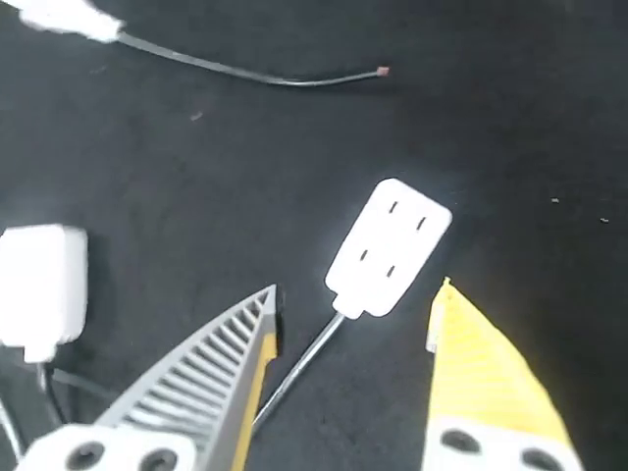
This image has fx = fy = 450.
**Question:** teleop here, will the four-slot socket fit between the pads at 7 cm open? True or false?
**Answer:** true

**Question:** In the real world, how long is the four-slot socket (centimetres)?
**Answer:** 5.8

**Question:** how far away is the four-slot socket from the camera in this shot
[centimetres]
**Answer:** 17.8

